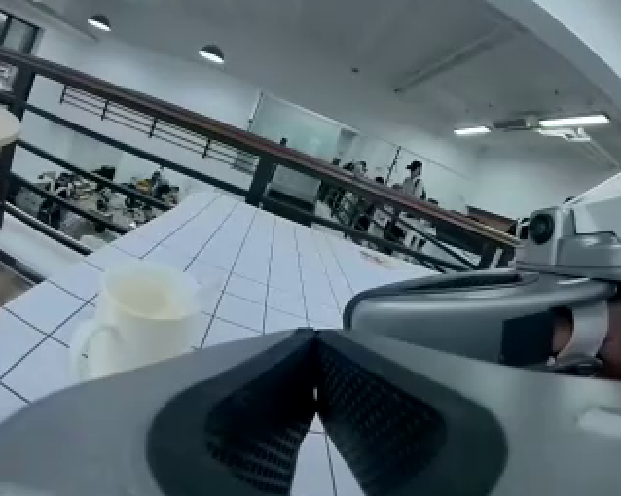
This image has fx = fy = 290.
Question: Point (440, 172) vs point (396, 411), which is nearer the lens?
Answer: Point (396, 411).

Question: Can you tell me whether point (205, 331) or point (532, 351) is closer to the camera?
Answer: Point (532, 351).

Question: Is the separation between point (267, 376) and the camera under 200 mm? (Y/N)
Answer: Y.

